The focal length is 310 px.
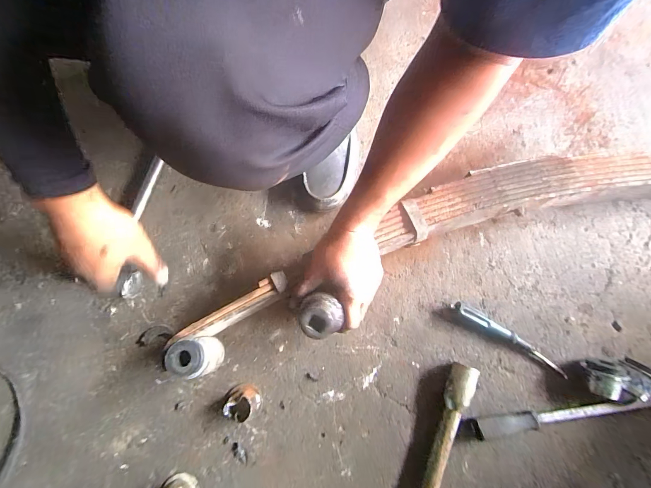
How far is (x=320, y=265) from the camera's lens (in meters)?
0.427

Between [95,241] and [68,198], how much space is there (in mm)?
53

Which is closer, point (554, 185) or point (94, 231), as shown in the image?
point (94, 231)

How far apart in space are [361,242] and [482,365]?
29.5 cm

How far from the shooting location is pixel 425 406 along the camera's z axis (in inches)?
18.89

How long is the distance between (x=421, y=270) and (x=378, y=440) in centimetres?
28.0

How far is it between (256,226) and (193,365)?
249mm

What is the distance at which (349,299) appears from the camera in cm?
41.4

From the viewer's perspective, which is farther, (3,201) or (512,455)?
(3,201)

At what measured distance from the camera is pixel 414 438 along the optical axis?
0.472m

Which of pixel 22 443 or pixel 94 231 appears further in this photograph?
pixel 22 443

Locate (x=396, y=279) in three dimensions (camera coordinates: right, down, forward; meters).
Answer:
(0.123, 0.061, 0.534)

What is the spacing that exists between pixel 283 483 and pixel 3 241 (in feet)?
2.116

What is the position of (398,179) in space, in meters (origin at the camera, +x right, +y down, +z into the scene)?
(0.085, -0.075, 0.360)

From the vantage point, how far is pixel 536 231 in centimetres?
55.2

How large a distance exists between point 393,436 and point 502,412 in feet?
0.568

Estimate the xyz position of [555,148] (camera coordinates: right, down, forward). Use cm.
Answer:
(43.5, -18.1, 58.2)

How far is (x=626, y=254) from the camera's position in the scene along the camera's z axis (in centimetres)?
54.2

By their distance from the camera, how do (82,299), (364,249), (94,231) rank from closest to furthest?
(94,231) < (364,249) < (82,299)

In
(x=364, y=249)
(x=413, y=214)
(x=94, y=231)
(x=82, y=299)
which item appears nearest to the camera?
(x=94, y=231)

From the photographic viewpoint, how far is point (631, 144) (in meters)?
0.578

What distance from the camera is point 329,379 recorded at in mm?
498

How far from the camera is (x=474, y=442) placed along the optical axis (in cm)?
46.9
